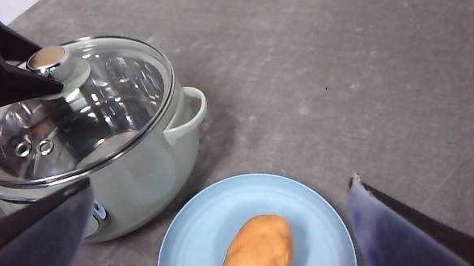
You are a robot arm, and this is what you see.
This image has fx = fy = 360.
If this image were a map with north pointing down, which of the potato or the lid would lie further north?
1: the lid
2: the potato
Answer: 2
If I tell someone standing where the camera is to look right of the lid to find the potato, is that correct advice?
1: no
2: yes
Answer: 2
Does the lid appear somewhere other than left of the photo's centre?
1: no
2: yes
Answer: 1
